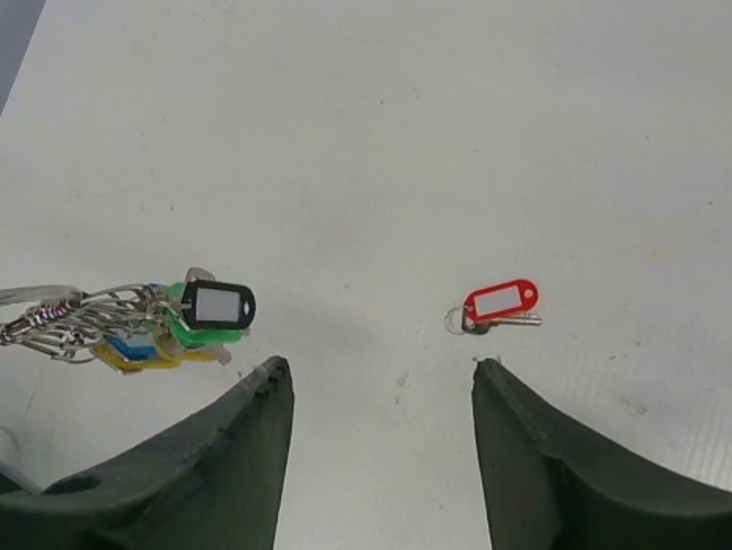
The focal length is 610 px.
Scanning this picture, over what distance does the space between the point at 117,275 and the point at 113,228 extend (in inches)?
1.85

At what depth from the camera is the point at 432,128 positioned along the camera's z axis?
1.488 ft

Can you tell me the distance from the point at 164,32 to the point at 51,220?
215 millimetres

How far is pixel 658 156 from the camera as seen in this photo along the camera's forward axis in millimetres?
379

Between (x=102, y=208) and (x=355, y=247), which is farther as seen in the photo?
(x=102, y=208)

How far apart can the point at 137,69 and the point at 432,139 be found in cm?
33.0

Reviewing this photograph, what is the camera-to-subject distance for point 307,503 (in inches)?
16.80

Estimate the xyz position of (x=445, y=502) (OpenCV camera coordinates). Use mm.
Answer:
(51, 146, 386)

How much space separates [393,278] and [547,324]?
0.114 metres

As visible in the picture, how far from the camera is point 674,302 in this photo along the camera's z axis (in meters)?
0.356

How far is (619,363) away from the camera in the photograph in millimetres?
361

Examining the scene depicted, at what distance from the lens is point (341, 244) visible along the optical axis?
464 millimetres

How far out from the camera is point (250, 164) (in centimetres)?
52.0

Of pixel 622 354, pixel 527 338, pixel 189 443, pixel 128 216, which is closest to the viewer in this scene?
pixel 189 443

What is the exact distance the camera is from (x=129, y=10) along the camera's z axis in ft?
2.090

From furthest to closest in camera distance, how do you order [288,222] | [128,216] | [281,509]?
[128,216] > [288,222] > [281,509]

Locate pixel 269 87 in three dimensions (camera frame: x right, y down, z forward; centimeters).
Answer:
(-8.2, -16.0, 53.1)

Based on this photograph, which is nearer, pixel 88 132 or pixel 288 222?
pixel 288 222

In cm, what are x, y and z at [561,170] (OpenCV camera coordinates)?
(13.0, -6.9, 40.4)

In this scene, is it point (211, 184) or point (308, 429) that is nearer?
point (308, 429)

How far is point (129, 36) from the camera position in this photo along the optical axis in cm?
62.7

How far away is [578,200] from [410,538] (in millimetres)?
246

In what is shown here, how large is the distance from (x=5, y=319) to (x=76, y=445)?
6.51 inches
